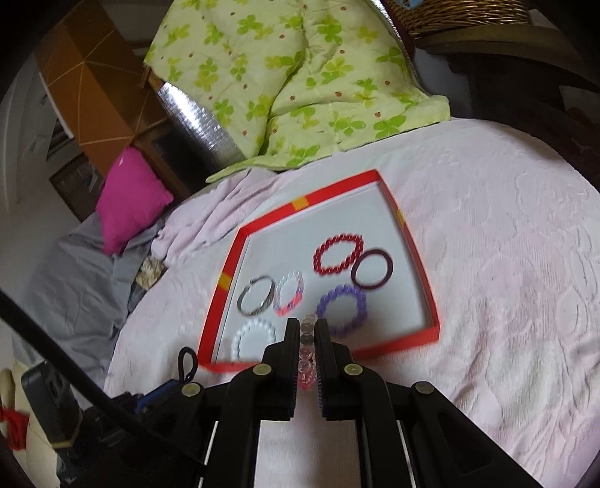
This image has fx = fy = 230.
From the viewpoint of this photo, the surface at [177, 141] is 85.7 cm away.
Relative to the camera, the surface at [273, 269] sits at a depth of 32.7 cm.
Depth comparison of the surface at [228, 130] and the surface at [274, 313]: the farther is the surface at [228, 130].
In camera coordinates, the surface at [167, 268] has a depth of 66.7 cm.
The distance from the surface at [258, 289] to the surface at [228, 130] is 75.8 cm.
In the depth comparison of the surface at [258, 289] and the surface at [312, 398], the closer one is the surface at [312, 398].
